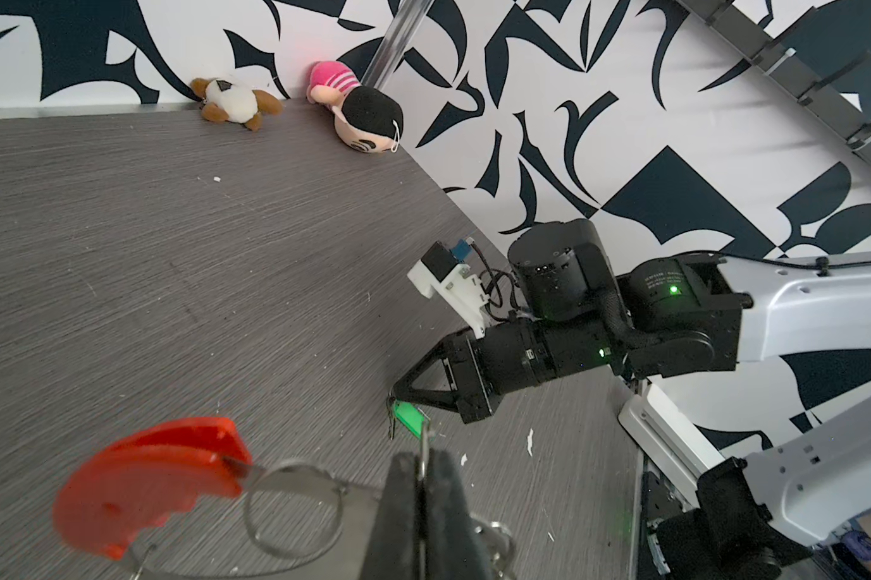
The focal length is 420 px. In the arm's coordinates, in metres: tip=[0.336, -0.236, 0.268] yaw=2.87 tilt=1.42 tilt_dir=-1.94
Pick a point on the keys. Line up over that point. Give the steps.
Keys: pixel (410, 417)
Going straight down, the gripper lands at: (333, 551)
Offset right in the image ≈ 0.148 m
Offset up in the image ≈ 0.191 m
Image right, in the arm's axes = (cos(yaw), sin(yaw)) = (cos(2.87), sin(2.87)) = (-0.963, 0.268)
Image up, in the arm's axes = (-sin(yaw), cos(yaw)) = (-0.268, -0.963)
Move = offset right × image right + offset up × image up = 0.148 × (-0.963, 0.268) + 0.191 × (-0.268, -0.963) = (-0.194, -0.144) m
New position = tip + move = (0.336, -0.236) + (-0.194, -0.144) = (0.142, -0.380) m
Length of the move = √((-0.194)² + (-0.144)²) = 0.242 m
Already lined up (within 0.02 m)? 0.242 ≥ 0.02, so no
